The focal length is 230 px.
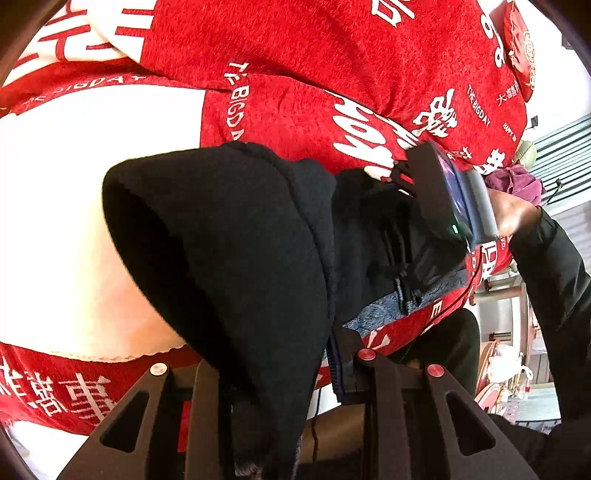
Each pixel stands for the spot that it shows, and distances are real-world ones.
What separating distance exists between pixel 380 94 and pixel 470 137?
0.53 meters

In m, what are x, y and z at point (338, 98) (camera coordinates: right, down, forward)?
(0.090, -0.327, 0.407)

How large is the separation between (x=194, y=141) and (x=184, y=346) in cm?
23.4

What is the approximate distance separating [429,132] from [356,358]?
29.33 inches

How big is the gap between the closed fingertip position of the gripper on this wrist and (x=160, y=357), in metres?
0.13

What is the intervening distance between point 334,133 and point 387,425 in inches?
16.12

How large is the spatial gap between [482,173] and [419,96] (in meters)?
0.88

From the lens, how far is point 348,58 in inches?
12.20

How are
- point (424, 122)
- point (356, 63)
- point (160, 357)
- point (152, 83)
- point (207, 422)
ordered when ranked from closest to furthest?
point (207, 422) → point (160, 357) → point (152, 83) → point (356, 63) → point (424, 122)

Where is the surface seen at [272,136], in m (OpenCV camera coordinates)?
(-0.036, -0.169, 0.306)

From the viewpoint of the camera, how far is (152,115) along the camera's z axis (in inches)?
8.36

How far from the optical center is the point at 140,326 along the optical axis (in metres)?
0.15

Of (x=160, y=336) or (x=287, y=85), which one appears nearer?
(x=160, y=336)

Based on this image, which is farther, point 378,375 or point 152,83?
point 152,83

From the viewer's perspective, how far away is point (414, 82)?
378 millimetres

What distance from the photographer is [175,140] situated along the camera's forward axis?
225 mm

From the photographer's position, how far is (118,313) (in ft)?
0.48

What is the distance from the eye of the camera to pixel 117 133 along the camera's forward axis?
0.589 ft

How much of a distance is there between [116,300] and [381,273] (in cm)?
27.1

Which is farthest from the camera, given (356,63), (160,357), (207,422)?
(356,63)

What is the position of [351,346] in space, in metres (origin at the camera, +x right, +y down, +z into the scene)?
(0.023, 0.040, 0.087)

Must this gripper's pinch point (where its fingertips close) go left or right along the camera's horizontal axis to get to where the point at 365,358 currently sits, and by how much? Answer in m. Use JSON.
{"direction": "right", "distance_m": 0.026}

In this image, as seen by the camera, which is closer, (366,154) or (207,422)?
(207,422)

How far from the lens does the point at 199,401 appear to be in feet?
0.17

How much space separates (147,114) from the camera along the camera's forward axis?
20.8 cm

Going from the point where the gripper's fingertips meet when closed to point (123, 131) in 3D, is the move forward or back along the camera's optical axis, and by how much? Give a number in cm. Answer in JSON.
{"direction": "forward", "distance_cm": 5.4}

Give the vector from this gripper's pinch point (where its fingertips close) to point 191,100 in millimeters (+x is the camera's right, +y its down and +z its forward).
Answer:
(-153, -253, 123)
